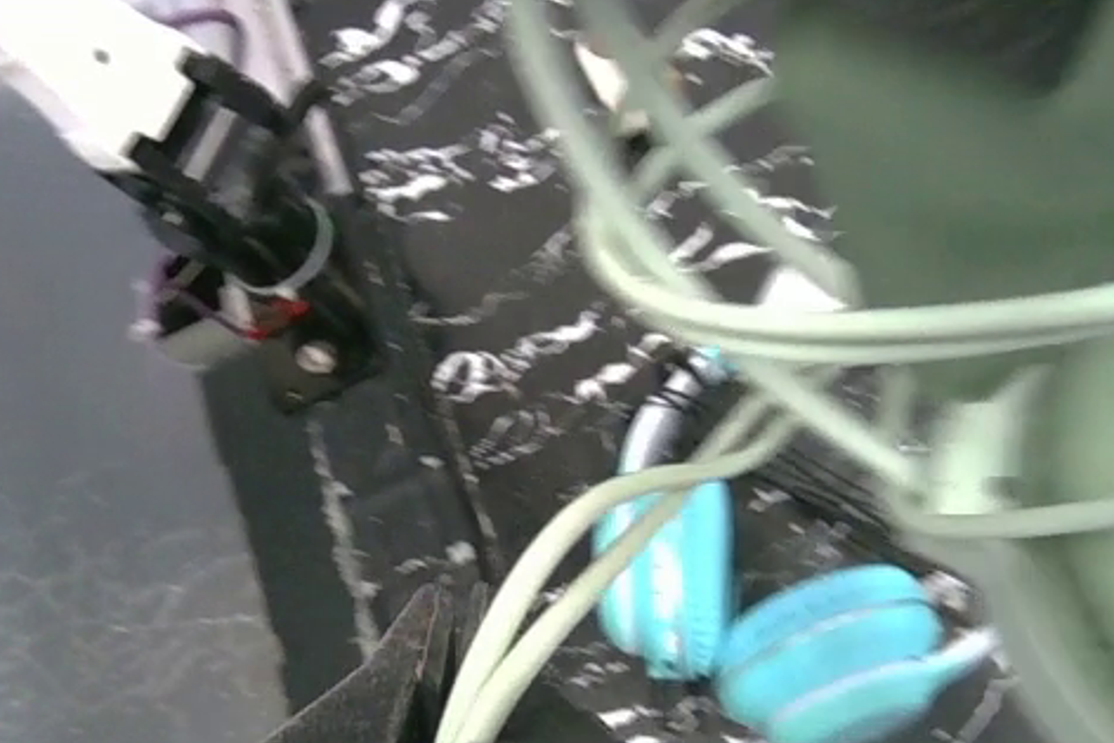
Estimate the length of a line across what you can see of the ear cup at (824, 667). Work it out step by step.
Actual span ≈ 8.6 cm
Edges: (734, 716), (933, 609)
Span in pixels = √((933 - 734)² + (716 - 609)²) = 226 px
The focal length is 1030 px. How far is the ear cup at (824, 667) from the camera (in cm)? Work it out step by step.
Depth = focal length × actual span / span in pixels = 1030 × 8.6 / 226 = 39.2 cm
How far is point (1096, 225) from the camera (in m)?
0.10
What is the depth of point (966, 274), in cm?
11.8
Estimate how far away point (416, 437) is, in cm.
54.7
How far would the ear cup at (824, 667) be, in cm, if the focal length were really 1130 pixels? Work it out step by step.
Depth = focal length × actual span / span in pixels = 1130 × 8.6 / 226 = 43.0 cm
